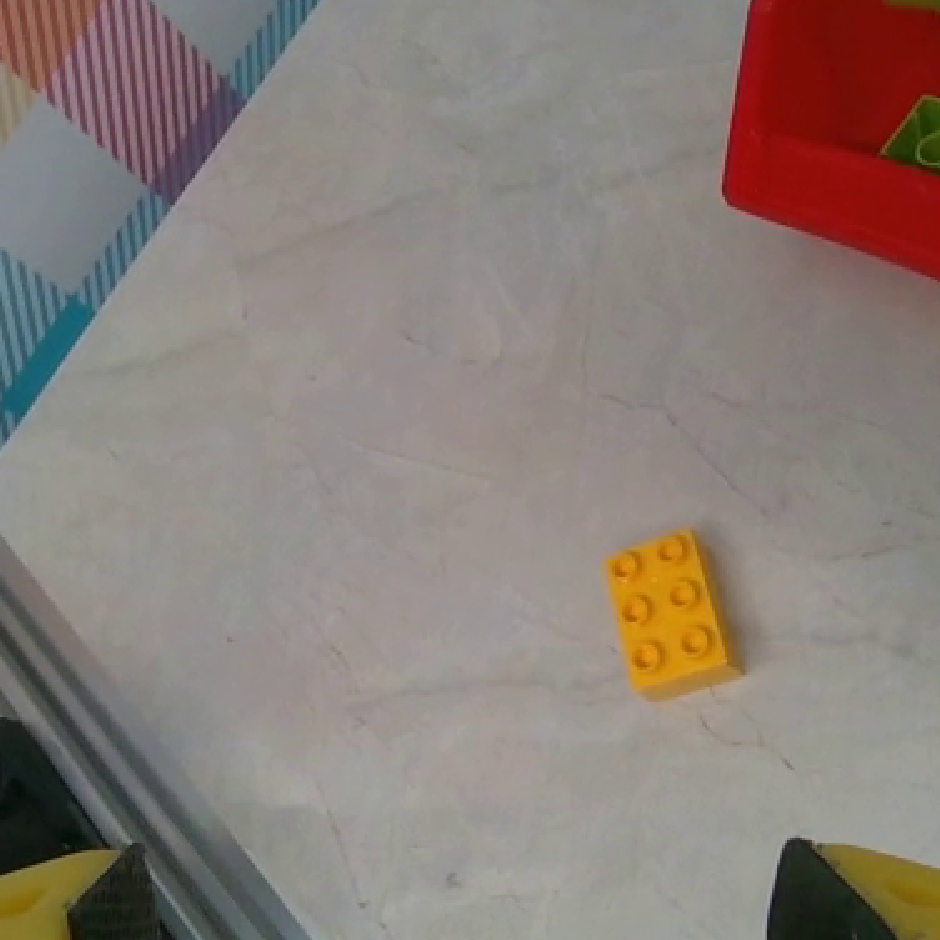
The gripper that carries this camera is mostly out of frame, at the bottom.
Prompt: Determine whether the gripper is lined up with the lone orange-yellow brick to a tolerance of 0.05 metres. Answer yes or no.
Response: no

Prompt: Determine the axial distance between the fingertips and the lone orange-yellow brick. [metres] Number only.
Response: 0.201

